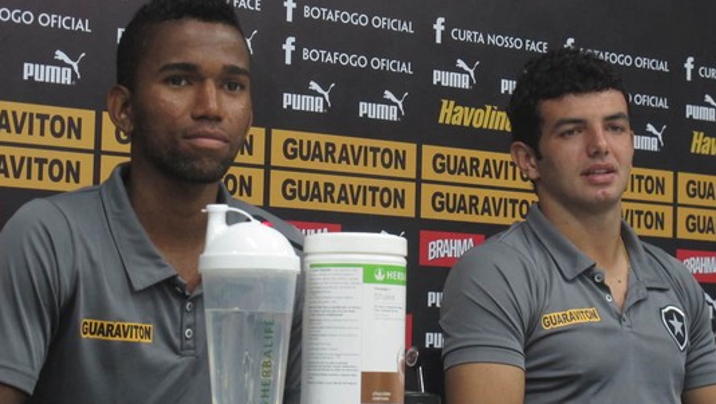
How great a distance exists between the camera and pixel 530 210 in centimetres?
226

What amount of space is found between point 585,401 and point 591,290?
20 cm

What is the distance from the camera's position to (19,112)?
8.35ft

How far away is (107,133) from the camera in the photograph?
8.65ft

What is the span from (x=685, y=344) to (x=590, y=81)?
507mm

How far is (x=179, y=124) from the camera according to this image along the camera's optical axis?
5.35ft

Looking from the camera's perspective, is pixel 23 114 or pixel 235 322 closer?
pixel 235 322

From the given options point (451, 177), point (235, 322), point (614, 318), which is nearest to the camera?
point (235, 322)

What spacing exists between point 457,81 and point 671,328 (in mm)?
1180

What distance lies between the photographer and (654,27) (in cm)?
348

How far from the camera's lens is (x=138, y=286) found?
5.12ft

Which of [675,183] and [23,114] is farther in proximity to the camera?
[675,183]

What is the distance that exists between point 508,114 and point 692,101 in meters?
1.32

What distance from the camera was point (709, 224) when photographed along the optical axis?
137 inches

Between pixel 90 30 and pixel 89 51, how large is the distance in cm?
5

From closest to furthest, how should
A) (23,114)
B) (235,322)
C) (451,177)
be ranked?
(235,322), (23,114), (451,177)

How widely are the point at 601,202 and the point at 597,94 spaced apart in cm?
20

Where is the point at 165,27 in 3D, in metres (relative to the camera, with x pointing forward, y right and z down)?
(1.71, -0.27, -0.24)

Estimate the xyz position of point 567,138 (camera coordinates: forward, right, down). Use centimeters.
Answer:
(224, 39, -12)

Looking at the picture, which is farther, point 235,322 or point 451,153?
point 451,153

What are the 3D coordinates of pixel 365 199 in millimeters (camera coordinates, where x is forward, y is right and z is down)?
(2953, 18, -7)

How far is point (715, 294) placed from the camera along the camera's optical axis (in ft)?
11.3

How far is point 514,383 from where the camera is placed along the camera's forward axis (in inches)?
76.1
